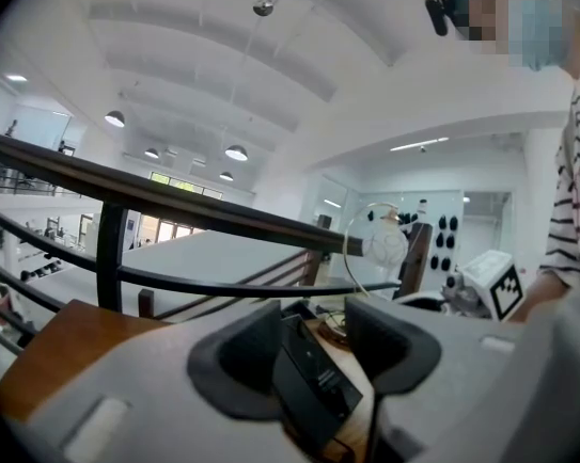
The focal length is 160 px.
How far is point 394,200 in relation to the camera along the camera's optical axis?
3.337 metres

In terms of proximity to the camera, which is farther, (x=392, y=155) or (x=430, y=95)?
(x=392, y=155)

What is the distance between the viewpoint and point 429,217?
2556 mm

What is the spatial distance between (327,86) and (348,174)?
224.6 cm

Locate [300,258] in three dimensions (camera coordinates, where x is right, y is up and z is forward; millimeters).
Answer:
(160, -418, 2450)

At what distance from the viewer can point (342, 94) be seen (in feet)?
8.069

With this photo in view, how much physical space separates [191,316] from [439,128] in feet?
10.608

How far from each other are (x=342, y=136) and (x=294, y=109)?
1948 mm

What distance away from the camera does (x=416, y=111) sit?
1.182 meters

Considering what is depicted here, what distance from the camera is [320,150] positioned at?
280.4 centimetres

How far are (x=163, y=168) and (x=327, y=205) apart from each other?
19.855 ft

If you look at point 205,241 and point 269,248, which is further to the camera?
point 269,248

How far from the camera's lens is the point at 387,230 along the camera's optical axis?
424 millimetres

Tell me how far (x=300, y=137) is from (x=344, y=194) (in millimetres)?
1978

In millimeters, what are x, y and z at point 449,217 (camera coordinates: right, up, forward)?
(2985, 233, 2212)

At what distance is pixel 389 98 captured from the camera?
4.974ft

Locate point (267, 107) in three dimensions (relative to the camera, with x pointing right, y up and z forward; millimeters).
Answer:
(-633, 3116, 3430)

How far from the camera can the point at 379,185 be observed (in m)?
3.641

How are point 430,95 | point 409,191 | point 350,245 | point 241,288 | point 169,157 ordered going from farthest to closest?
point 169,157, point 409,191, point 430,95, point 350,245, point 241,288

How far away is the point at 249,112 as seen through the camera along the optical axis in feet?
11.802

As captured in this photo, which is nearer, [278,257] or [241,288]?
[241,288]

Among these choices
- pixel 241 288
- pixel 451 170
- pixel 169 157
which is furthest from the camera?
pixel 169 157

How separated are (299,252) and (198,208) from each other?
2.130 metres
